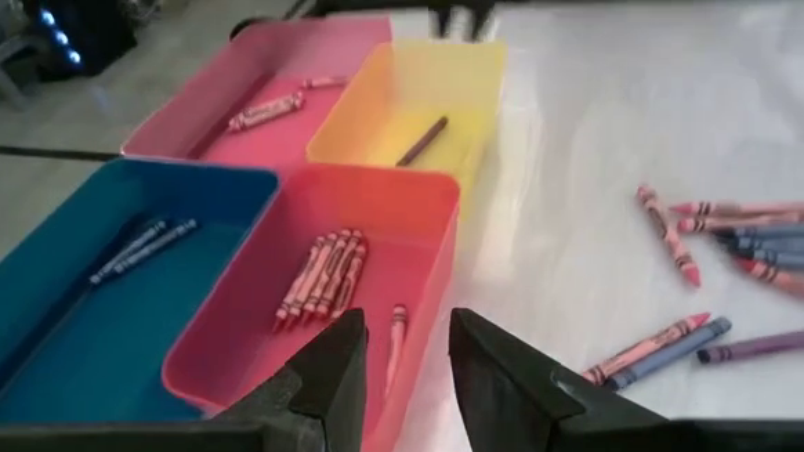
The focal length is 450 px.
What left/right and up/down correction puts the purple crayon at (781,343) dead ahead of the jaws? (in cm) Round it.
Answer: 22 cm right; 8 cm down.
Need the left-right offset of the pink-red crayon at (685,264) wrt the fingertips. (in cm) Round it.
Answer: 20 cm right.
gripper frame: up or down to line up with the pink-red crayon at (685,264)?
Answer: Down.
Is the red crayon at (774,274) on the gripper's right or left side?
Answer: Right.
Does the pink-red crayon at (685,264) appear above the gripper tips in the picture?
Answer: Yes.
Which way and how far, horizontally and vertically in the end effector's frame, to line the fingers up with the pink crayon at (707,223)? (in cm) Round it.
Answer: 22 cm right; 3 cm down.
